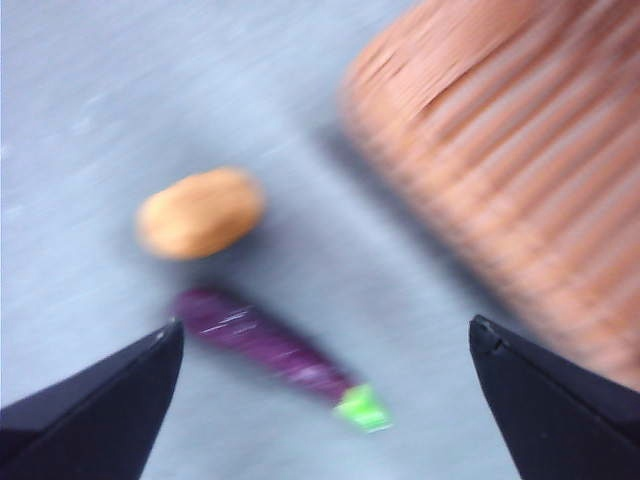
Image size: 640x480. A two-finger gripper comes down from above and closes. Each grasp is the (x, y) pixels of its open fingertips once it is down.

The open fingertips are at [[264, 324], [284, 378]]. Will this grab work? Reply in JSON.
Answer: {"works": false, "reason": "too_narrow"}

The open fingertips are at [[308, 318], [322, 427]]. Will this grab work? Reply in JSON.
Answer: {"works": true}

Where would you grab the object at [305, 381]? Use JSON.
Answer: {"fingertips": [[264, 384], [296, 324]]}

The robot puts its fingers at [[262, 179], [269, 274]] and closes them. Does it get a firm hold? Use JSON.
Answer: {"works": false, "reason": "misses"}

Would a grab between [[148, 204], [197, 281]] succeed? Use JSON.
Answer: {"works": true}

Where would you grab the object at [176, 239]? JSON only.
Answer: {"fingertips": [[149, 241], [256, 230]]}

